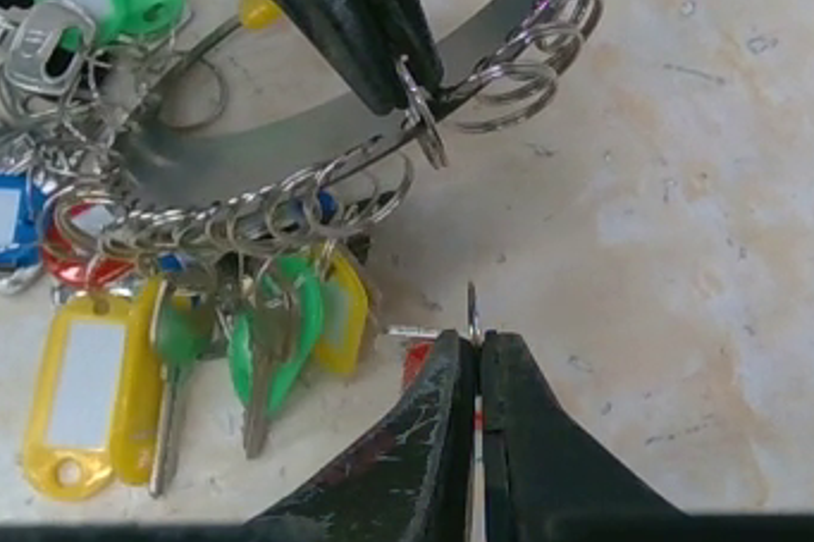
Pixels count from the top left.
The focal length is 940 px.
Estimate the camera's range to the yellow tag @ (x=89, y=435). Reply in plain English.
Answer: Depth: 21.7 centimeters.
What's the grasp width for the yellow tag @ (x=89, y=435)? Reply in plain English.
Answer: Best guess: 2.9 centimeters.
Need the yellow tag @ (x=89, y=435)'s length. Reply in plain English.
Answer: I make the yellow tag @ (x=89, y=435) about 4.7 centimeters.
